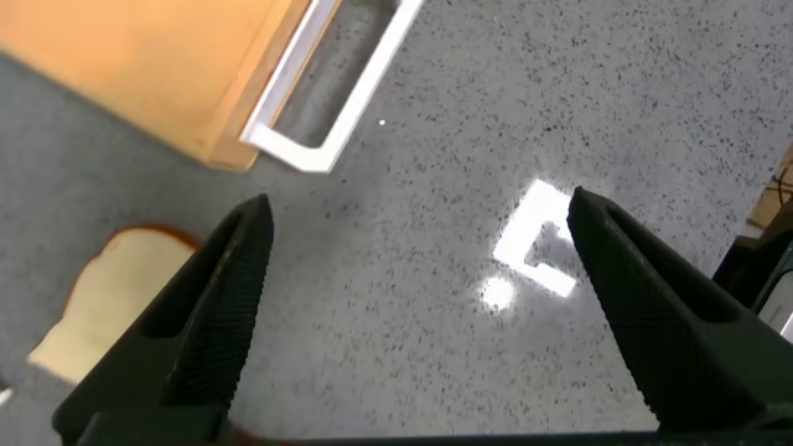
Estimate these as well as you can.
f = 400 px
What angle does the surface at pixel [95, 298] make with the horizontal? 0°
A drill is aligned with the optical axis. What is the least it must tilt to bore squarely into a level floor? 4°
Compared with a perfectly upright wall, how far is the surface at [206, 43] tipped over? 85°
